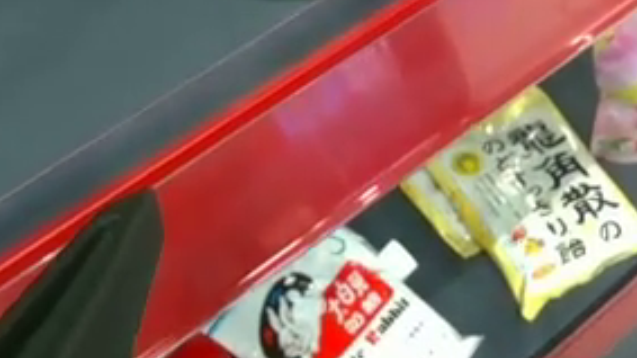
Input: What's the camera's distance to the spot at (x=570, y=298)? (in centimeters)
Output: 56.3 centimetres.
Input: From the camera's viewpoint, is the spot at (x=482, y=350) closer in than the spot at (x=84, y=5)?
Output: No.
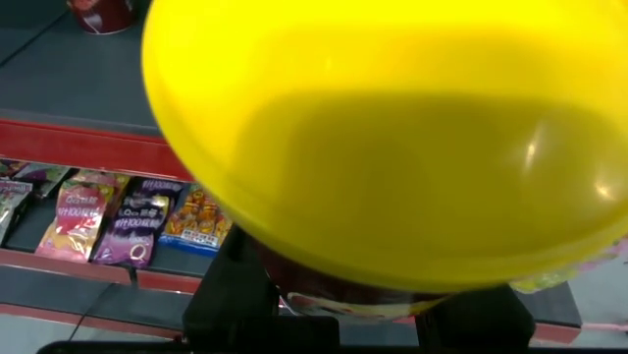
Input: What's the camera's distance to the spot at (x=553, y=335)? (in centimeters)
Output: 63.6 centimetres.
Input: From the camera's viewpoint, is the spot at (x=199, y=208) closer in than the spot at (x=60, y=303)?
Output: Yes.
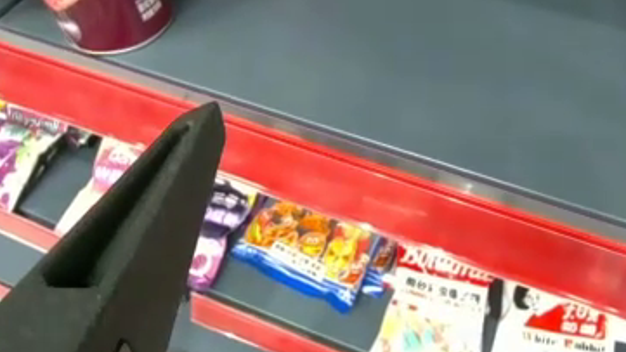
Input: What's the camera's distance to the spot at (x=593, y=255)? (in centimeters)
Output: 24.8 centimetres.
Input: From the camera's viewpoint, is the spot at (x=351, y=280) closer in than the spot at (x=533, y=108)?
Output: No.
